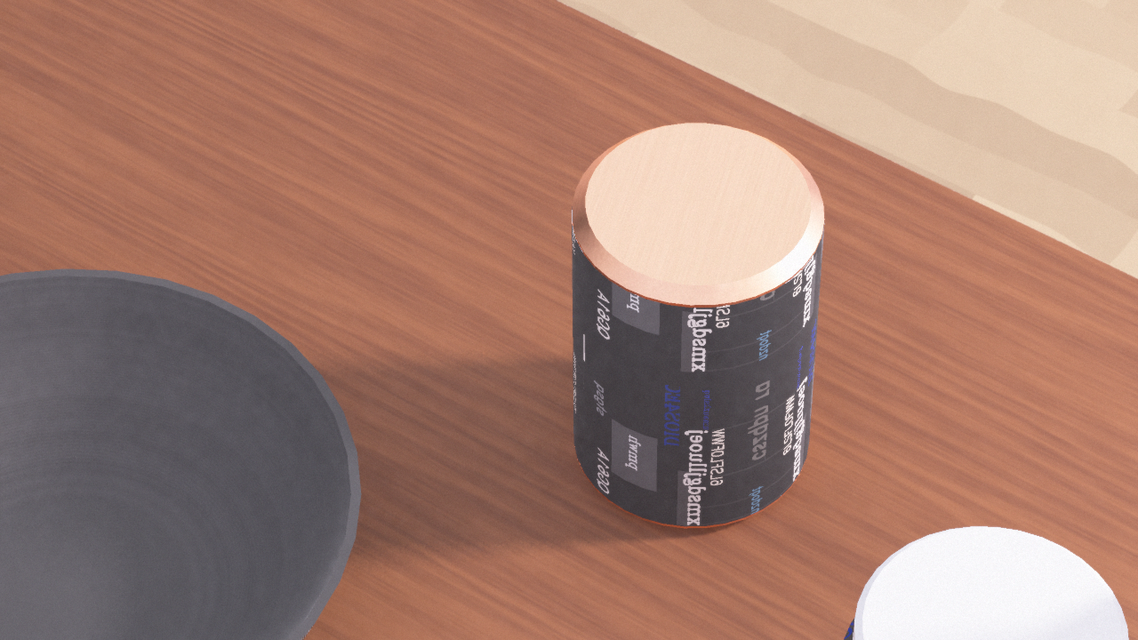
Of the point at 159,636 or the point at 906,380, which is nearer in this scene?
the point at 159,636

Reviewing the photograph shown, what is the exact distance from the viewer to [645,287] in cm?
98.5

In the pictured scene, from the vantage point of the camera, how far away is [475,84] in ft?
3.926

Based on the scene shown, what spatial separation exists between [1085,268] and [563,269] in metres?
0.172

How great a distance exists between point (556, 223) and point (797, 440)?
0.140 metres

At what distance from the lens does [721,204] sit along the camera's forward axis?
3.294 feet

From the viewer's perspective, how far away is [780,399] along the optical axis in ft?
3.374

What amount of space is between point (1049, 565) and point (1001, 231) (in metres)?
0.272

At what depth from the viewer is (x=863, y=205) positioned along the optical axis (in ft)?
3.792

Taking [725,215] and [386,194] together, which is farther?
[386,194]

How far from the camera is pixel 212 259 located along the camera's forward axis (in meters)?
1.142

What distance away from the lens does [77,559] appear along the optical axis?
1052 mm

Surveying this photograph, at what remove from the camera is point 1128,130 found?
2234 millimetres

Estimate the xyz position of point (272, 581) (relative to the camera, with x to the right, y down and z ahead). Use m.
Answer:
(-0.089, 0.078, 1.032)

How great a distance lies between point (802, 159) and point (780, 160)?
156mm

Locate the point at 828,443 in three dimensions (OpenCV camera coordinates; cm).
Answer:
(8.2, 3.9, 108.6)

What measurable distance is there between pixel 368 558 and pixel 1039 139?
124.3 cm

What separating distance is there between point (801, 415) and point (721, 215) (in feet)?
0.265

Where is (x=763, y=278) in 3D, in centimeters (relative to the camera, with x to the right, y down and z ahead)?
(5.6, -1.2, 98.6)

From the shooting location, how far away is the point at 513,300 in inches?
44.41
